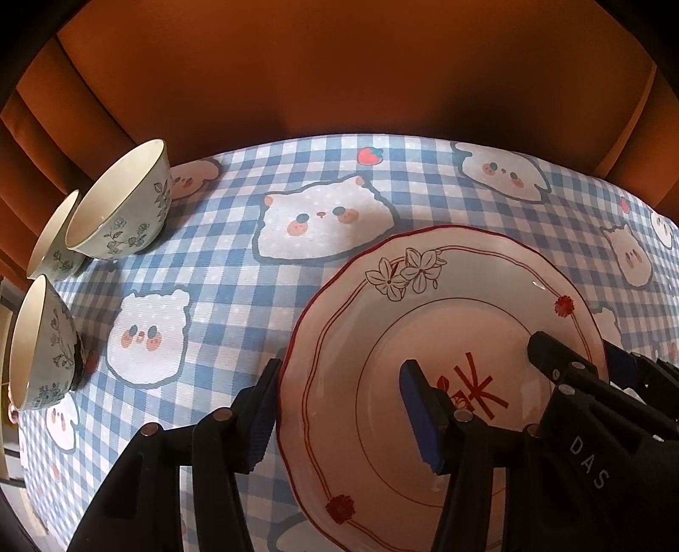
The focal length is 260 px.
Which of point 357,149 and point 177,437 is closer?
point 177,437

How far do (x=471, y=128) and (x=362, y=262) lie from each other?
20.8 cm

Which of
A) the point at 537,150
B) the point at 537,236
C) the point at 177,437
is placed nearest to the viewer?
the point at 177,437

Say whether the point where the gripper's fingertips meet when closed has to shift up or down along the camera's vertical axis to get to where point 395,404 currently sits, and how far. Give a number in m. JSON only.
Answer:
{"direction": "down", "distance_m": 0.019}

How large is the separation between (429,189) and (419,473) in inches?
7.71

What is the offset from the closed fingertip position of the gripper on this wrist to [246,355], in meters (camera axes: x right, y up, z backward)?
(-0.056, 0.001, -0.013)

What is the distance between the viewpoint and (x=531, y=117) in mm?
160

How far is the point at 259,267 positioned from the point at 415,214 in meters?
0.116

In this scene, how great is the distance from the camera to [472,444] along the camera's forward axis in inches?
2.37

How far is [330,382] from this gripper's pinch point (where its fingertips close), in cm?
2.1

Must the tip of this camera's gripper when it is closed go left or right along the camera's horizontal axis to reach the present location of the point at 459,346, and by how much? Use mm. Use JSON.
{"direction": "right", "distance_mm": 62}

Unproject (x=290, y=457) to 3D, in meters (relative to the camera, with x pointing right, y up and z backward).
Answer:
(-0.021, -0.064, -0.089)

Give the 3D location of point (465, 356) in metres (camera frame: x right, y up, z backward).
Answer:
(0.065, -0.031, -0.124)

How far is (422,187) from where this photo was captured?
0.189 meters

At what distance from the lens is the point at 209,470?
50mm

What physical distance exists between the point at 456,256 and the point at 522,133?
203mm

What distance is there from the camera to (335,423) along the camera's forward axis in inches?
4.18

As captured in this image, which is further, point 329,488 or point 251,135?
point 251,135

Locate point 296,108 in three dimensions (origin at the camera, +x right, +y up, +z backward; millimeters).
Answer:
(-45, 182, -202)

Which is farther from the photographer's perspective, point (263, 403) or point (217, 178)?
point (217, 178)

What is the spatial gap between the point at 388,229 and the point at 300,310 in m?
0.081

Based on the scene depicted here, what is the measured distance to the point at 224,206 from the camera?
0.202 meters

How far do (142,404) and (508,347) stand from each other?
0.781ft

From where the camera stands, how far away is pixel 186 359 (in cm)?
14.5

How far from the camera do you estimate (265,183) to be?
20.9 cm

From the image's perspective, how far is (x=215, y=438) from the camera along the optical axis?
0.205 ft

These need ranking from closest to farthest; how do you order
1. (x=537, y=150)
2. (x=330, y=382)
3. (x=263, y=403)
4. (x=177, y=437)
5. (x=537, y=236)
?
(x=177, y=437), (x=263, y=403), (x=330, y=382), (x=537, y=236), (x=537, y=150)
